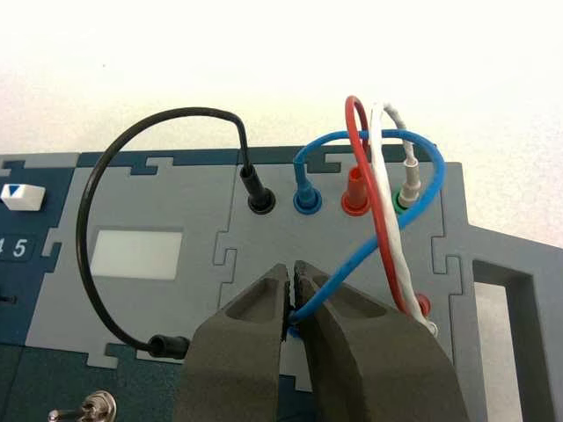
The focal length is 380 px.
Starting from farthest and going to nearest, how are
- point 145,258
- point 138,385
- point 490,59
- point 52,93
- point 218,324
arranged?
1. point 52,93
2. point 490,59
3. point 145,258
4. point 138,385
5. point 218,324

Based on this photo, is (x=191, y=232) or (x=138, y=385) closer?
(x=138, y=385)

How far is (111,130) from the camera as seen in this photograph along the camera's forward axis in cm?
33.3

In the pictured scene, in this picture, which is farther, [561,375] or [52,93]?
[52,93]

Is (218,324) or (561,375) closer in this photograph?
(218,324)

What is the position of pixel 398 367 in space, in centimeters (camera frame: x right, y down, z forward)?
(2.2, 3.0, 7.2)

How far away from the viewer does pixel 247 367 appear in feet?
0.23

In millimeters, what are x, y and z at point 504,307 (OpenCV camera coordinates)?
(137, 59, 233)

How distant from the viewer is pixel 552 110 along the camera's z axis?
275mm

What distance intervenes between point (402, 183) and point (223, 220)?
8.9 centimetres

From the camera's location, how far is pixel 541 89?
28.2 cm

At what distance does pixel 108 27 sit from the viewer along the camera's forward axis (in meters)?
0.38

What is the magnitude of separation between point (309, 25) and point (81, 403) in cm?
33.1

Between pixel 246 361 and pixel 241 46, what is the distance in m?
0.33

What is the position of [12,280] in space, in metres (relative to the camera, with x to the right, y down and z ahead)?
(-0.144, 0.038, 0.195)

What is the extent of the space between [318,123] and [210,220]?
14.9 cm

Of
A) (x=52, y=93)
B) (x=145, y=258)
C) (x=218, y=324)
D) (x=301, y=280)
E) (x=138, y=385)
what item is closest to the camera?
(x=218, y=324)

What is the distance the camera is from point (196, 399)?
0.225ft

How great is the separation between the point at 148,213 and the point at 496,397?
0.726ft

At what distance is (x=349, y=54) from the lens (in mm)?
321

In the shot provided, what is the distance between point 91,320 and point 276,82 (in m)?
0.23

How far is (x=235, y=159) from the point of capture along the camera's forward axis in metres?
0.20

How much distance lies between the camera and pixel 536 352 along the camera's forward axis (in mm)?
151
